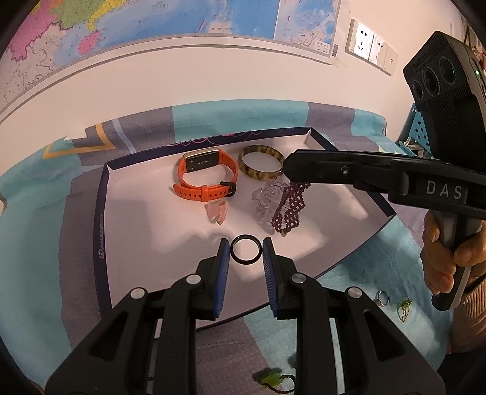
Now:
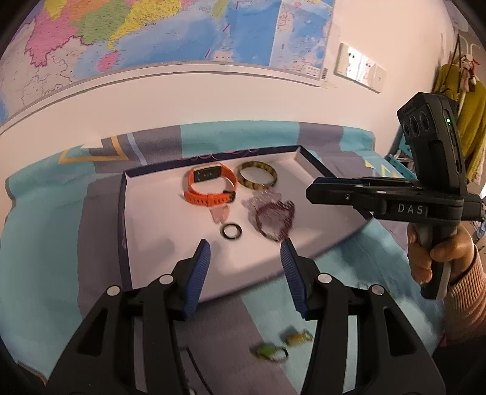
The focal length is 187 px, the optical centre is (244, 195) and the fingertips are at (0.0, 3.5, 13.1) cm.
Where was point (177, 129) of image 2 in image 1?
[168, 111]
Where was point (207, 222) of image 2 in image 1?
[201, 221]
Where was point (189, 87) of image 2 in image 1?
[181, 64]
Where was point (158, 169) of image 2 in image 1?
[145, 158]
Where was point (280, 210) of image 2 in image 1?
[288, 204]
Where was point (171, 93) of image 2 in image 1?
[160, 71]
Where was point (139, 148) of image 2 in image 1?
[126, 135]
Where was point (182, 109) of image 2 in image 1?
[174, 88]
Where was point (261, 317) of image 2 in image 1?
[266, 340]
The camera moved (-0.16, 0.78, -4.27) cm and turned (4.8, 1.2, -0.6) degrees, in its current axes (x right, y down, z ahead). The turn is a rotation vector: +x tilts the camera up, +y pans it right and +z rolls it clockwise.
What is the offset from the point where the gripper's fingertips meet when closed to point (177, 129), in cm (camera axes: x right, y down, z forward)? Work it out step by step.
In image 1: (168, 111)
Lens distortion: too large to triangulate
Depth: about 28.8 cm
Right of the camera: about -11.4 cm
Down from the camera: about -11.2 cm
From the fingertips = (right, down, depth) - fingertips = (-11.4, -11.2, 28.8) - (0.0, 3.5, 13.1) = (-11.4, -14.7, 15.7) cm
Between the fingers? no
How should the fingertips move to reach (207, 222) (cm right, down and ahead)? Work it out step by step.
In image 1: (201, 221)
Lens distortion: small
Without the rotation = (201, 221) rotated by (-4.8, -1.2, 0.6) degrees = (196, 237)
Shift in y = 237 - 222 = 15 px
Pixels from centre = 237 - 195 = 42 px
Depth = (focal length * move down - pixels from centre * move ahead) / shift = (187 * 0.78 - 42 * (-4.27)) / 15 = (145.86 - (-179.34)) / 15 = 325.2 / 15 = 21.7 cm
Right of the camera = (x - centre x) * depth / focal length = (207 - 244) * 21.7 / 187 = -4.3 cm
Down from the camera = (y - centre y) * depth / focal length = (222 - 195) * 21.7 / 187 = 3.1 cm
From the fingertips = (right, down, depth) - fingertips = (-4.3, 3.1, 21.7) - (0.0, 3.5, 13.1) = (-4.3, -0.4, 8.6) cm
Between the fingers? no
